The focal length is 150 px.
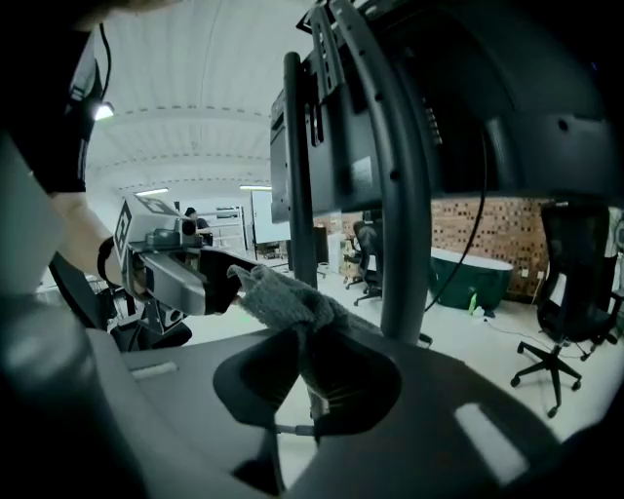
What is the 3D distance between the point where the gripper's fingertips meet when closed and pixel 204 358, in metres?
0.071

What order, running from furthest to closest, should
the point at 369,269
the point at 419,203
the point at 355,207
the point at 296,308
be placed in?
the point at 369,269 > the point at 355,207 > the point at 419,203 > the point at 296,308

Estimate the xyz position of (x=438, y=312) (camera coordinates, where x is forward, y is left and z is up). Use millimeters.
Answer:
(1323, -1471, -743)

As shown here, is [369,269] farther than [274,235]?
No

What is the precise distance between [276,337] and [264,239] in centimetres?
249.9

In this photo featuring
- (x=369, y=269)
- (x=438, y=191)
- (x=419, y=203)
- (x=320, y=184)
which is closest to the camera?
(x=419, y=203)

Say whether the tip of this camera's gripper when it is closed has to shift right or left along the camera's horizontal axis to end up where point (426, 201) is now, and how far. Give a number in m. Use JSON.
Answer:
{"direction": "right", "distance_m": 0.120}

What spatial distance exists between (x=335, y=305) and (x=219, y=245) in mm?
5080

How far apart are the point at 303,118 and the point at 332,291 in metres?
2.336

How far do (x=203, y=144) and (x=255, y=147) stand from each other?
1.127 m

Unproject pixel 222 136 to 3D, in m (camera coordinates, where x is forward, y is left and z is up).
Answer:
(2.147, 1.696, 2.131)

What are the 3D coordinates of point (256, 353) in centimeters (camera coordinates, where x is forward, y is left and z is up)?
(6.7, 3.0, -5.6)

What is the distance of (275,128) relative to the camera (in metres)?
0.631

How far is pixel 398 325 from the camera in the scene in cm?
14.2

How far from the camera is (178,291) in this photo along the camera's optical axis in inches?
3.09

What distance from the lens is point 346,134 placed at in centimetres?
26.4

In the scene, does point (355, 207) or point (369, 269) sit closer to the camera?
point (355, 207)

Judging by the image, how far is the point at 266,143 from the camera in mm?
2702

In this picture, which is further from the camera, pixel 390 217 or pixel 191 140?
pixel 191 140

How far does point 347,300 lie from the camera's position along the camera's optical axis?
2.019 metres

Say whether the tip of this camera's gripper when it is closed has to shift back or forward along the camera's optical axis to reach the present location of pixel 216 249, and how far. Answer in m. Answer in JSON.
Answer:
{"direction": "forward", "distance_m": 0.066}

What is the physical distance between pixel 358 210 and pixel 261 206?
2.375 m

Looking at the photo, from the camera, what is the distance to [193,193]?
3.771 metres

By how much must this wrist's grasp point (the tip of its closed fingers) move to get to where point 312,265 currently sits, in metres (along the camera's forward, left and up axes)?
(0.201, -0.008, 0.017)

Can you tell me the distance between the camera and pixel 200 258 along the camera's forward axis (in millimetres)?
156

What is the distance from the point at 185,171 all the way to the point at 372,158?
4.811 m

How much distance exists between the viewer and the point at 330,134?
30.0cm
